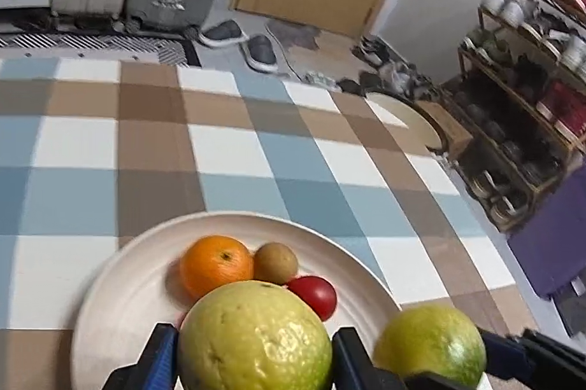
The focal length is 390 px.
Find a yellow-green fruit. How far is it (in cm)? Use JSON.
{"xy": [253, 349], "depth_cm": 9.9}
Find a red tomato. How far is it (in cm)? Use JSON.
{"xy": [314, 291], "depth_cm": 22.6}
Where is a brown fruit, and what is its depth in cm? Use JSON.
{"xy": [274, 260], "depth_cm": 23.5}
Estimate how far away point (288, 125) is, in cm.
39.6
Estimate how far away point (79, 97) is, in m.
0.322
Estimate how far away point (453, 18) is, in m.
1.712
